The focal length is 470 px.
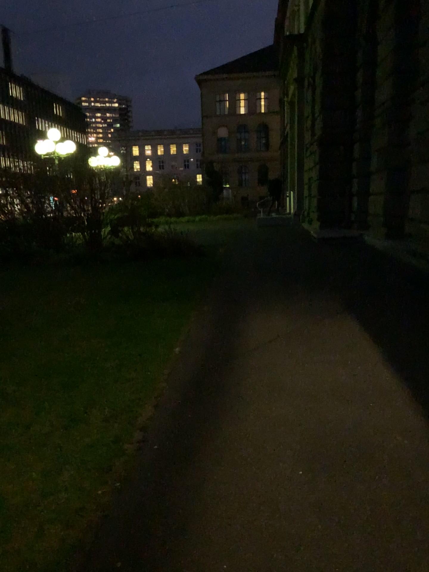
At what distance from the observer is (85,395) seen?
3504mm

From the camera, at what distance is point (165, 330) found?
16.4 ft

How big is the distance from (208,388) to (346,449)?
1218 millimetres

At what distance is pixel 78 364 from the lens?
4.12 meters

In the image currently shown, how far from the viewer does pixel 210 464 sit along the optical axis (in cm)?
259

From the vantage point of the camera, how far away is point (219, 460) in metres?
2.63

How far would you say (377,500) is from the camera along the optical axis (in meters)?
2.23

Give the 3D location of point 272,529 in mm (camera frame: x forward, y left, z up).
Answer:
(2088, -260, -1101)

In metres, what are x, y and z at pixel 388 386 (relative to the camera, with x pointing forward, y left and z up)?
(3.48, -1.29, -0.78)

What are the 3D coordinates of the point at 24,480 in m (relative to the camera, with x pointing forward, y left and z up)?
(2.47, 0.98, -1.05)

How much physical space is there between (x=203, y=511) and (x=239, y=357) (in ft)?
6.64

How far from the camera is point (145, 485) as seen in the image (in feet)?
8.03

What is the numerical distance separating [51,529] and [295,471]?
3.98 feet

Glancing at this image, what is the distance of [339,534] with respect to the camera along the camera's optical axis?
80.4 inches

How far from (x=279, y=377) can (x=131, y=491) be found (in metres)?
1.65

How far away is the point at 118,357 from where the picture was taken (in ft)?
14.0

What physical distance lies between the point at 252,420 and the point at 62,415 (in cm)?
128
